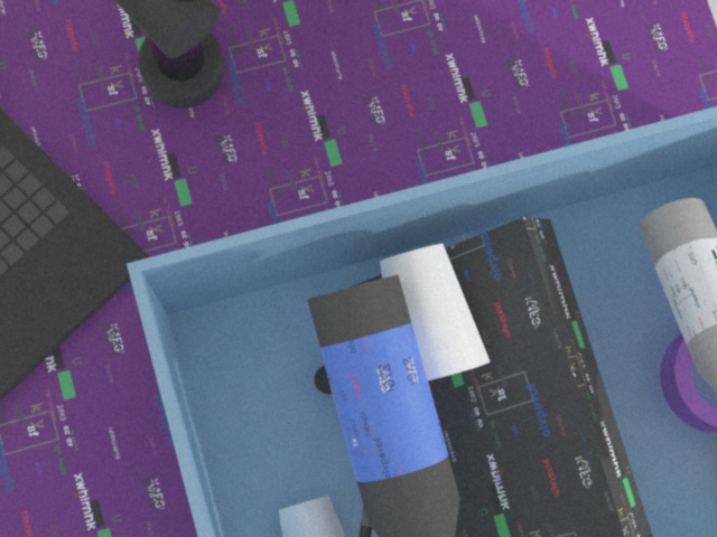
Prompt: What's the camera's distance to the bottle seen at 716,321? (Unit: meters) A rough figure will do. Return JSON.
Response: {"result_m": 1.00}

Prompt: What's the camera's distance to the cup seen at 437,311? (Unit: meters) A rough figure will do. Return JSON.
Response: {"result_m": 1.02}

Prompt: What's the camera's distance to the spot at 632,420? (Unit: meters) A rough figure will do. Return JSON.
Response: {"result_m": 1.19}

